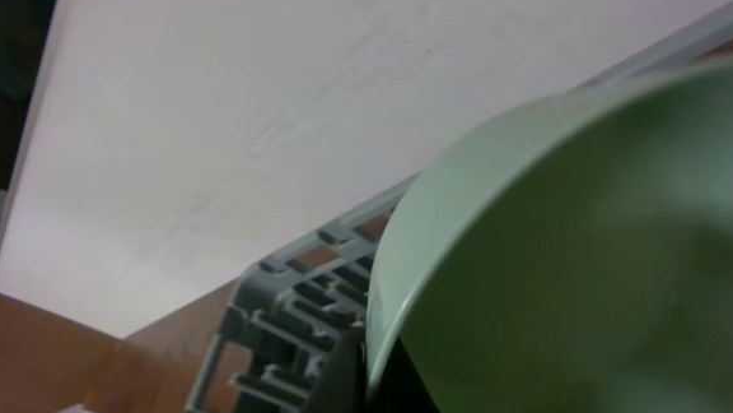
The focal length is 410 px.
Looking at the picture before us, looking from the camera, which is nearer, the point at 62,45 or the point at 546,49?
the point at 546,49

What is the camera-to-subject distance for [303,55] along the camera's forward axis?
35.9cm

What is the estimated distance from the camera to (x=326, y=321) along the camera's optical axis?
0.403 m

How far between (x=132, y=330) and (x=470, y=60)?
3.743ft

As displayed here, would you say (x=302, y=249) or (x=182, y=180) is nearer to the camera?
(x=302, y=249)

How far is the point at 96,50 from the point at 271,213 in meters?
0.260

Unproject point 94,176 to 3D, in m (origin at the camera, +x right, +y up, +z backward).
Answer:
(-0.378, 0.042, -0.564)

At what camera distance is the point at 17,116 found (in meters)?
0.608

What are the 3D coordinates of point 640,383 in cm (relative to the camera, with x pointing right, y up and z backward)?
(8.9, -5.7, -13.4)

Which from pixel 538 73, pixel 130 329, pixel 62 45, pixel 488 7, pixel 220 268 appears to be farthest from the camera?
pixel 130 329

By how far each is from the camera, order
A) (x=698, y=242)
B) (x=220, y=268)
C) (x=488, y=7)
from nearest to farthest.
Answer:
(x=698, y=242) < (x=488, y=7) < (x=220, y=268)

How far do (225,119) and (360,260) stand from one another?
0.217m

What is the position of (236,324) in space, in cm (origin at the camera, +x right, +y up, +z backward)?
(-12.5, -11.3, -39.1)

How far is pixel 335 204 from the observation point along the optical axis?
1.660ft

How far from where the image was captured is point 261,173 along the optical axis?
0.491m

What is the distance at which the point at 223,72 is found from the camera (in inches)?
15.28

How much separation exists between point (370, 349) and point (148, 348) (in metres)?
1.022

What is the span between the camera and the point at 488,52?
32.6 centimetres

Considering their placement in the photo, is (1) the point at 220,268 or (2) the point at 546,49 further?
(1) the point at 220,268

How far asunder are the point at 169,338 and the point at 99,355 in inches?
19.70

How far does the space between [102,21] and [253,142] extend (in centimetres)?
17.3

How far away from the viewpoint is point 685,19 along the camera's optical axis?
0.282 m

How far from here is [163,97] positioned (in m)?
0.427
